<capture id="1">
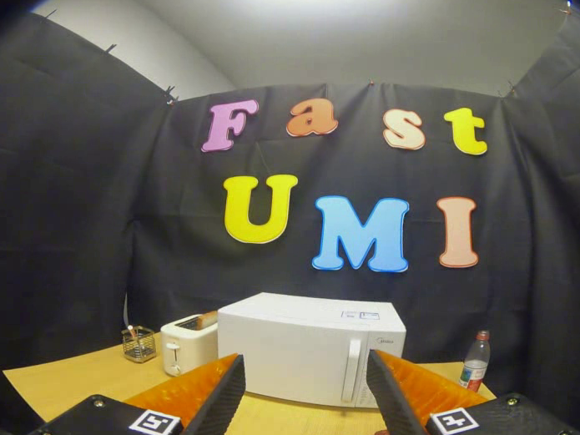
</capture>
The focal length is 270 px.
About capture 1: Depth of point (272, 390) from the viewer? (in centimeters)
49.2 centimeters
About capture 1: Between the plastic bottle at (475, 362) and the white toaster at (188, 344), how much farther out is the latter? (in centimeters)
14.1 centimeters
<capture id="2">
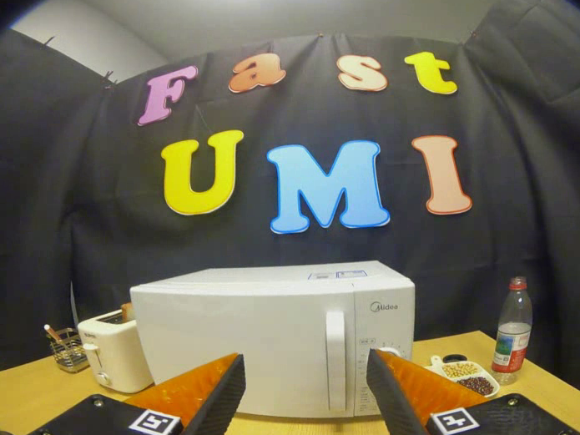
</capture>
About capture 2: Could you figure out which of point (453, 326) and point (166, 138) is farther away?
point (166, 138)
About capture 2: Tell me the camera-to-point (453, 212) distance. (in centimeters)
72.2 centimeters
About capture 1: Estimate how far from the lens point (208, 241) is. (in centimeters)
107.9 centimeters
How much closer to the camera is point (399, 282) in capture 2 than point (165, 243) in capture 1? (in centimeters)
81.5 centimeters
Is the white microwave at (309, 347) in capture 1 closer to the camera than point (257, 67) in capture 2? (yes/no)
yes
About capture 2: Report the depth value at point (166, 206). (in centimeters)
86.8 centimeters
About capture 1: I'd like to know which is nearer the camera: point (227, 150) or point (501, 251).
point (501, 251)
